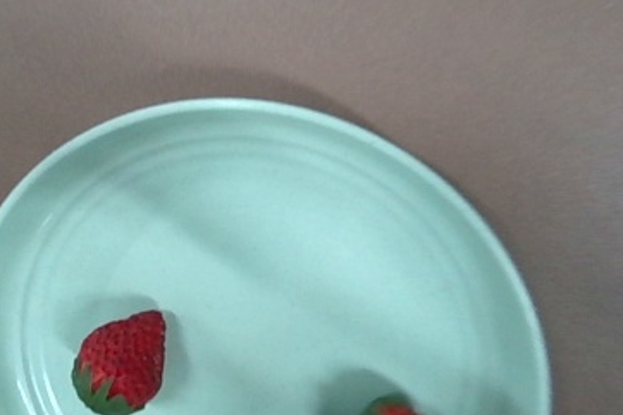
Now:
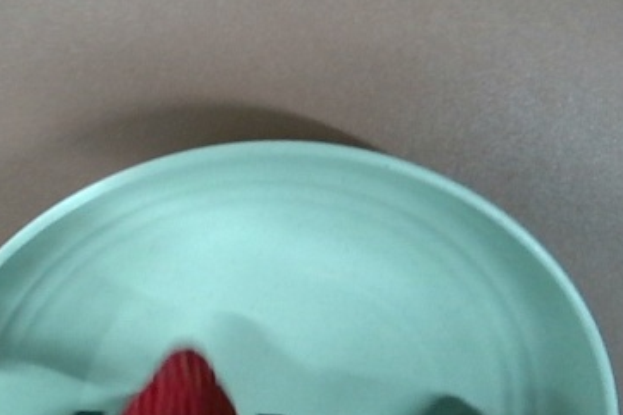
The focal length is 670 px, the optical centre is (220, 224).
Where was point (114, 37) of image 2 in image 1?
[193, 3]
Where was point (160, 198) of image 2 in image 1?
[198, 138]
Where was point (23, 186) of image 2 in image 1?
[100, 109]
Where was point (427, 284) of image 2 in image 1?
[408, 264]
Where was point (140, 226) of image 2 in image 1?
[178, 157]
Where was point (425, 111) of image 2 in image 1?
[438, 115]
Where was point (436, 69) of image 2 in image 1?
[454, 81]
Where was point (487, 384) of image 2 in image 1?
[446, 369]
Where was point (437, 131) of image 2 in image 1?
[446, 135]
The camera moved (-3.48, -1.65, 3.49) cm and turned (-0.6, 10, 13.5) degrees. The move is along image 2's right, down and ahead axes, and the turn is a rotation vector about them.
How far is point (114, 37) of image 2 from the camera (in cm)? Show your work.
In image 1: (193, 3)
Lens distortion: small
Without the rotation = (193, 3) rotated by (0.6, -10, -13.5) degrees = (21, 15)
Shift in x = 21 − 114 = -93 px
Pixels from centre = 21 − 220 = -199 px
Depth = (focal length × move right − pixels from centre × move ahead) ÷ shift = (670 × (-3.48) − (-199) × 3.49) ÷ (-93) = (-2331.6 − (-694.51)) ÷ (-93) = -1637.09 ÷ (-93) = 17.6 cm
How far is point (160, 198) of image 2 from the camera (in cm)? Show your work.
In image 1: (198, 138)
Lens distortion: small
Without the rotation = (198, 138) rotated by (0.6, -10, -13.5) degrees = (59, 150)
Shift in x = 59 − 160 = -101 px
Pixels from centre = 59 − 220 = -161 px
Depth = (focal length × move right − pixels from centre × move ahead) ÷ shift = (670 × (-3.48) − (-161) × 3.49) ÷ (-101) = (-2331.6 − (-561.89)) ÷ (-101) = -1769.71 ÷ (-101) = 17.5 cm
